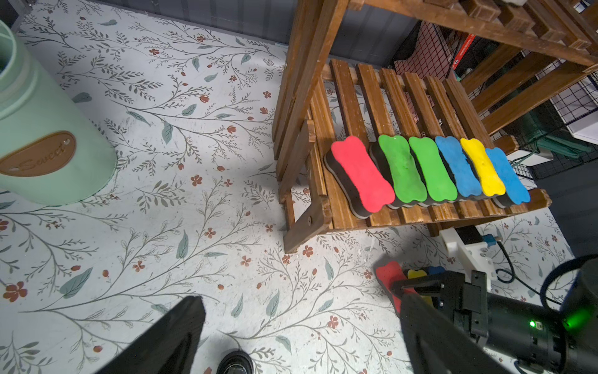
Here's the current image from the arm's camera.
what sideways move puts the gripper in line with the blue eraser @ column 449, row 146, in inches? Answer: About 6.9 inches right.
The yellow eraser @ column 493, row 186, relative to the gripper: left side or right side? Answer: Should be right.
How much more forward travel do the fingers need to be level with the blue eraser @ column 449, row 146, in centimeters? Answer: That'd be 17.4 centimeters.
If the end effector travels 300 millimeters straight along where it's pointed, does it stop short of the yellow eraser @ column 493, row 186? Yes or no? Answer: no
